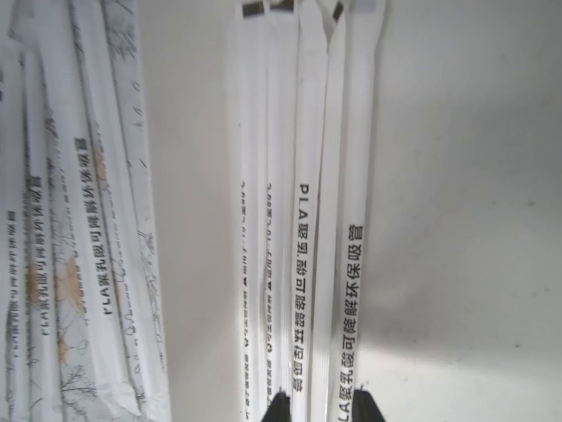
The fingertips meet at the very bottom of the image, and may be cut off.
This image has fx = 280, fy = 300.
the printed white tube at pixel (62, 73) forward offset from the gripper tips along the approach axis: 10.7 cm
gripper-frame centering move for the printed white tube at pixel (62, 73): left 13.9 cm, then up 9.9 cm
